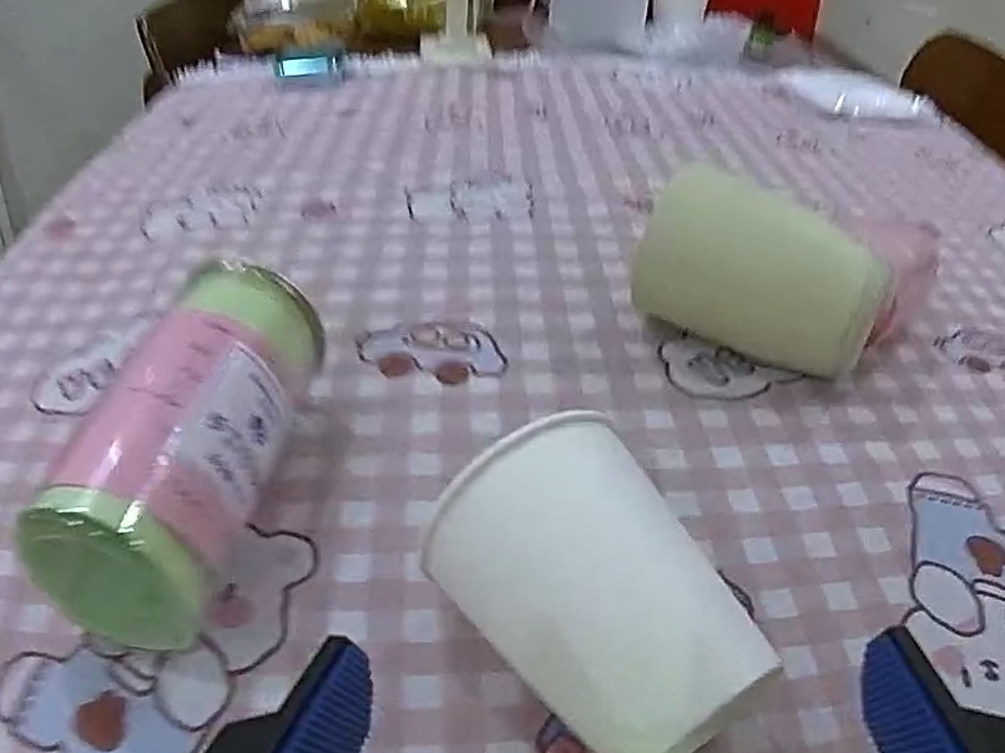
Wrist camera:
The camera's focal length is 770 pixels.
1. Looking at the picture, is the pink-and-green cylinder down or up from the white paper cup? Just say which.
up
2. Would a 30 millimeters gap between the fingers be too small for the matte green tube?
yep
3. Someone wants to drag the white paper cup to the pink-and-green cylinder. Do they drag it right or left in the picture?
left
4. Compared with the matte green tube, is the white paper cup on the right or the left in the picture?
left
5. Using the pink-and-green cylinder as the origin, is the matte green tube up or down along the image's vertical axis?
up
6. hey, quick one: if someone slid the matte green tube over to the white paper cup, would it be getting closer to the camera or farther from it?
closer
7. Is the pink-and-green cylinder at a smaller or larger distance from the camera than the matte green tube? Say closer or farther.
closer
